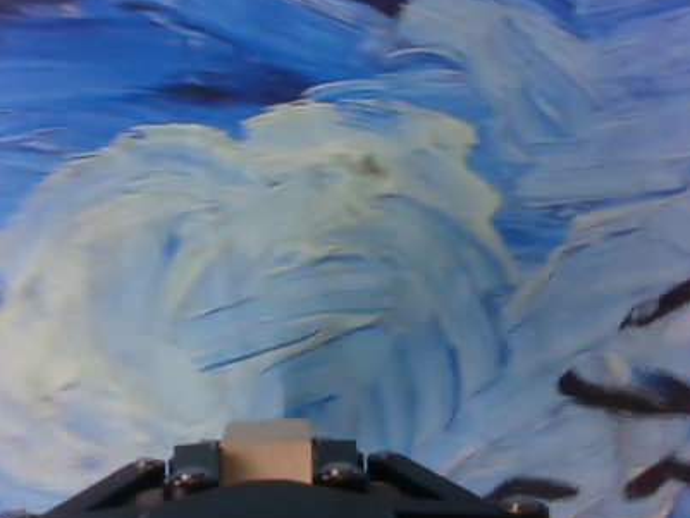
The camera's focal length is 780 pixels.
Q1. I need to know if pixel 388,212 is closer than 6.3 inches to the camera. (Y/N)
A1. N

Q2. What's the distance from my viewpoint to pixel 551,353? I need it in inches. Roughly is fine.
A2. 12 inches

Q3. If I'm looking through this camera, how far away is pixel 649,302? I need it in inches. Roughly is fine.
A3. 12 inches

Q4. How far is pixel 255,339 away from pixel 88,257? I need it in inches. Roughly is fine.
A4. 3 inches

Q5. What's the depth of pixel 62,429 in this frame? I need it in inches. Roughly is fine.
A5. 12 inches

